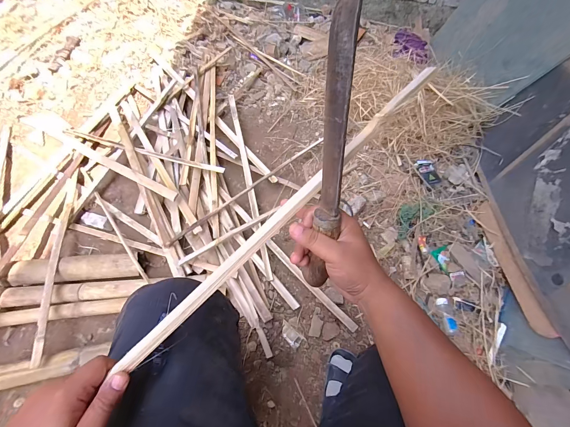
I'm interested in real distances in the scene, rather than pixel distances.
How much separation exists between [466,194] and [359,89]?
1.850 ft

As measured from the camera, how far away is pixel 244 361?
0.719 metres

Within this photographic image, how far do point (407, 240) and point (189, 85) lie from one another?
1085 millimetres

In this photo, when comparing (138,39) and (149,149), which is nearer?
(149,149)

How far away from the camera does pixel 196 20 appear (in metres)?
1.442

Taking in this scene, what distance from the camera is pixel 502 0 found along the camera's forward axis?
1130mm

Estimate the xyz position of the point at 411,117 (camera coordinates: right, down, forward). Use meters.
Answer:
(0.455, -0.346, 1.002)

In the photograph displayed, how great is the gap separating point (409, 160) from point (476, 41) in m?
0.692

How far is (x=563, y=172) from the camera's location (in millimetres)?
716

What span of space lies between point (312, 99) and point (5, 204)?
1.190m

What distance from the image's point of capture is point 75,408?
26.3 centimetres

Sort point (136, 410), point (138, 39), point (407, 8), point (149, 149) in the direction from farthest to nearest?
point (407, 8) > point (138, 39) > point (149, 149) > point (136, 410)

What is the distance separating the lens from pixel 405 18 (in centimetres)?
158.3

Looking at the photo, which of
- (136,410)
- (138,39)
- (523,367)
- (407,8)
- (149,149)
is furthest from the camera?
(407,8)

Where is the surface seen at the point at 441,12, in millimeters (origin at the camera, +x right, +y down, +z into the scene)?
(850, -1097, 1515)

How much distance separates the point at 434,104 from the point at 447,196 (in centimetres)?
33.8

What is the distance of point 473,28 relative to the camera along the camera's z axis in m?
1.243

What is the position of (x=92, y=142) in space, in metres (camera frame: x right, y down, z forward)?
(-0.734, -0.269, 1.059)

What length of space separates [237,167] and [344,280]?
2.746ft

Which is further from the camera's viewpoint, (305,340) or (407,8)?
(407,8)

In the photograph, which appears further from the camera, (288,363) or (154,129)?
(154,129)

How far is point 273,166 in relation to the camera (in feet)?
3.531

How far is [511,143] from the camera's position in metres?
0.931
